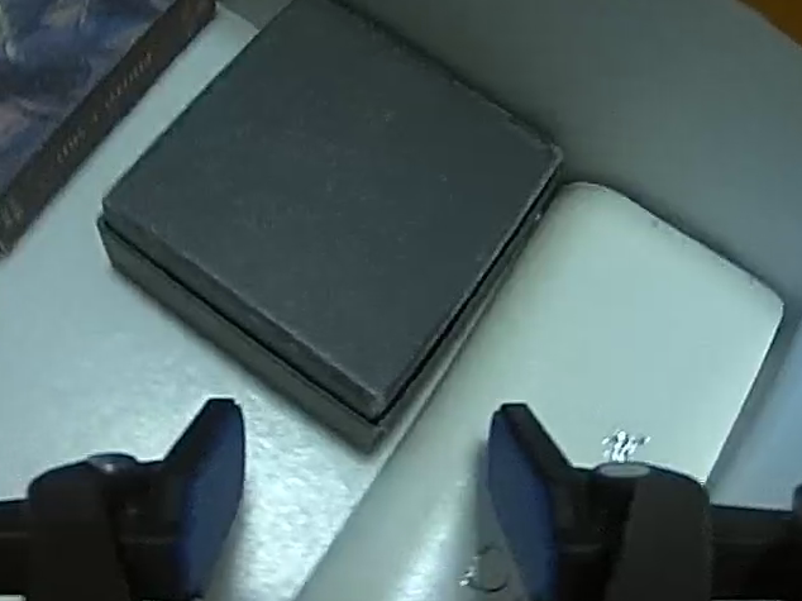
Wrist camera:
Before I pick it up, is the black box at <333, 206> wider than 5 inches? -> No.
